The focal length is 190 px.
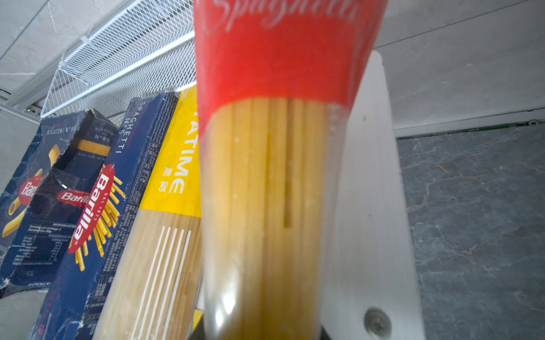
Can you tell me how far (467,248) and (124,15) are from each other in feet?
2.112

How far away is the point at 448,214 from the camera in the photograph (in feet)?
1.189

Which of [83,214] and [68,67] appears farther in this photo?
[68,67]

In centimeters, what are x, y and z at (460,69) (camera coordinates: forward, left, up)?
(31.1, -32.6, 15.4)

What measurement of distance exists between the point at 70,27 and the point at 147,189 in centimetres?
34.9

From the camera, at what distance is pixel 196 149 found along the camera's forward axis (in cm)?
17.0

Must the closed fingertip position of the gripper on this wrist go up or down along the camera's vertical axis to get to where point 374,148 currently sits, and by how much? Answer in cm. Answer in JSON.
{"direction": "up", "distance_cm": 6.4}

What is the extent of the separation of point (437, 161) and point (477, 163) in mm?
58

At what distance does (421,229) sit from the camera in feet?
1.223

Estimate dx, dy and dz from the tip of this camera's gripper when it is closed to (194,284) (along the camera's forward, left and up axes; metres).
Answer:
(0.052, 0.050, -0.031)

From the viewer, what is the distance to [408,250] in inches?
4.06

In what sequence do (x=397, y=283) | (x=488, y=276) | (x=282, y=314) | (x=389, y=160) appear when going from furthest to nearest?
(x=488, y=276)
(x=389, y=160)
(x=397, y=283)
(x=282, y=314)

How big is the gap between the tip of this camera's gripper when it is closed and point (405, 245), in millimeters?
82

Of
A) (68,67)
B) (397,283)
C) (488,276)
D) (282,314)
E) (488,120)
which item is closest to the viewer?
(282,314)

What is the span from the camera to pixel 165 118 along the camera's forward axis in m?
0.224

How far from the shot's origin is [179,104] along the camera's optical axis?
227mm

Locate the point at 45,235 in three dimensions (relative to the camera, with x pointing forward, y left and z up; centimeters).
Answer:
(19.5, 22.1, -6.3)

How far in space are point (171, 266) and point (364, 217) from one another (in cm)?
14.0

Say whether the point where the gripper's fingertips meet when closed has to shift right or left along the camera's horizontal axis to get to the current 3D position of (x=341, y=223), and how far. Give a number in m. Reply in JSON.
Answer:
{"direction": "right", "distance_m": 0.053}

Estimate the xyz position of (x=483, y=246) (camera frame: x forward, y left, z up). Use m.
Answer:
(0.329, -0.385, -0.123)

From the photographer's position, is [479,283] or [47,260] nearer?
[47,260]

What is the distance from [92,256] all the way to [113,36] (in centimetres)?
29.5

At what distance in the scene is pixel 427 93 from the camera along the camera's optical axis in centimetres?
36.0

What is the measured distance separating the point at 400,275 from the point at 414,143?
1.433 ft

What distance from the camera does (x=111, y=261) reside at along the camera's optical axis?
172 mm

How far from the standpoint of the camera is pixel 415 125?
43.9 centimetres

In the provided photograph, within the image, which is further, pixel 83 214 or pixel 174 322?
pixel 83 214
